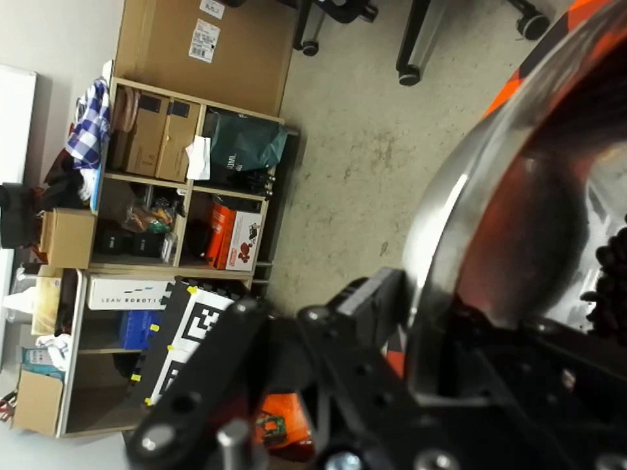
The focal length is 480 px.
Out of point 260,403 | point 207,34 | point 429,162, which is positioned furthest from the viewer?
point 207,34

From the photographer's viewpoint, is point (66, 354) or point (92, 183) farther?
point (66, 354)

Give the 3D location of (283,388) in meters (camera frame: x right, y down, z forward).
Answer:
(-0.006, 0.031, 0.098)

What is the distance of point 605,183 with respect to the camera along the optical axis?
198 mm

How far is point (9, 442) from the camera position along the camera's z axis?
2130 mm

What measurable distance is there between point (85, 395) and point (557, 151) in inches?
100.20

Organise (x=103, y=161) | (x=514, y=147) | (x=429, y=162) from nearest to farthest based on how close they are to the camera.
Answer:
1. (x=514, y=147)
2. (x=429, y=162)
3. (x=103, y=161)

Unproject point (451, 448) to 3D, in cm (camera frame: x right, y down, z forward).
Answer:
(2.1, 3.3, 7.4)

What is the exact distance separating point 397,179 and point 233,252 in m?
0.78

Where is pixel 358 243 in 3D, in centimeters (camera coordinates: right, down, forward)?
(15.7, 3.1, 168.7)

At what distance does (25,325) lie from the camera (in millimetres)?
2368

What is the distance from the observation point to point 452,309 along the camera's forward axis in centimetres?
12.8

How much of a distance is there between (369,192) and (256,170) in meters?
0.56

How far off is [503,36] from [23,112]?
1949 mm

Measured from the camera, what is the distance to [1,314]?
7.530ft

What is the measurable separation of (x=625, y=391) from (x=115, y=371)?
2533mm

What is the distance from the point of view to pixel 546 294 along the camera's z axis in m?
0.21

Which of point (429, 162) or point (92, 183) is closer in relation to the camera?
point (429, 162)

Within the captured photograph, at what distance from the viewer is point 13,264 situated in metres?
2.23

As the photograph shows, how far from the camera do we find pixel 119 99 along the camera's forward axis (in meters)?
1.68

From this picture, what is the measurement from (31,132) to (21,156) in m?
0.12

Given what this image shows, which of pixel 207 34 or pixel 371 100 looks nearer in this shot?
pixel 371 100

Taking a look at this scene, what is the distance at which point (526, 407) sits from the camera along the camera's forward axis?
0.09 m
